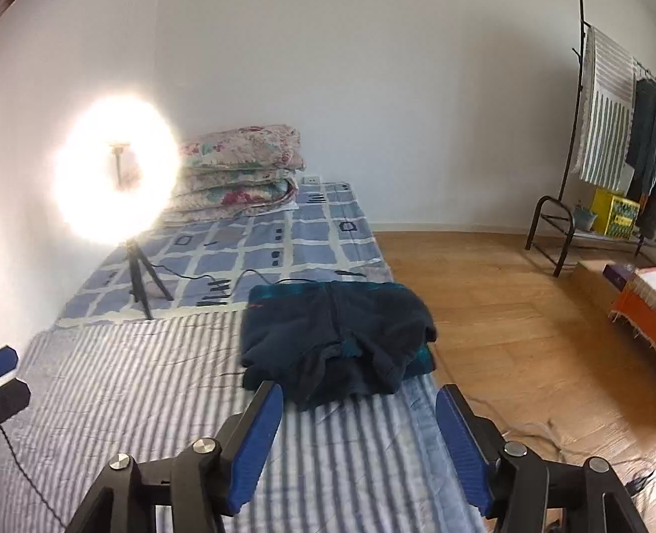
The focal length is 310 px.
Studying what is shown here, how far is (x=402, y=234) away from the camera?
1.762 metres

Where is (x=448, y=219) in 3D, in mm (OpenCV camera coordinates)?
(736, -304, 1784)

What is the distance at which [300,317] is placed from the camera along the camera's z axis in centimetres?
52.2

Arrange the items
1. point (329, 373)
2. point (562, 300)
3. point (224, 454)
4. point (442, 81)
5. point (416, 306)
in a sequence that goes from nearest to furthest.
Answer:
point (224, 454)
point (329, 373)
point (416, 306)
point (562, 300)
point (442, 81)

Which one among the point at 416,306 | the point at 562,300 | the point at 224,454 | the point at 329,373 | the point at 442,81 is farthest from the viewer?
the point at 442,81

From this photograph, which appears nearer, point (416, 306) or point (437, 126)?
point (416, 306)

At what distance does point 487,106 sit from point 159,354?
1.873m

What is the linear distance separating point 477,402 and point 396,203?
123.2 cm

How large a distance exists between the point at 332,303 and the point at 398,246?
1.176 meters

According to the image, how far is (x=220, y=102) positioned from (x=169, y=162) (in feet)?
3.488

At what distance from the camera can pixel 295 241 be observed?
3.192 feet

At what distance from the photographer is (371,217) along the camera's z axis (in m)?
1.764

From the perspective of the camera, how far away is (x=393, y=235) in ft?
5.742

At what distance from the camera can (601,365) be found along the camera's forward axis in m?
0.802

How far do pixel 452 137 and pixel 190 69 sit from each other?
1467 mm

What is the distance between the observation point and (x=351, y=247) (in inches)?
36.66

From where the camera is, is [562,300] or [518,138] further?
[518,138]

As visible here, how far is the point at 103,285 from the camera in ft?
2.661

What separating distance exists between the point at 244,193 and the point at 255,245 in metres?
0.303

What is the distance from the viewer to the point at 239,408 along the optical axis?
0.435 metres

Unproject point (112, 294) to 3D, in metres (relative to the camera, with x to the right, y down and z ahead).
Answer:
(-0.651, 0.059, 0.758)

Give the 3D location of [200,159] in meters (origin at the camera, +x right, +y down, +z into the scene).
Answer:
(-0.479, -0.411, 1.042)

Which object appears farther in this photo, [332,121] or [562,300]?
[332,121]
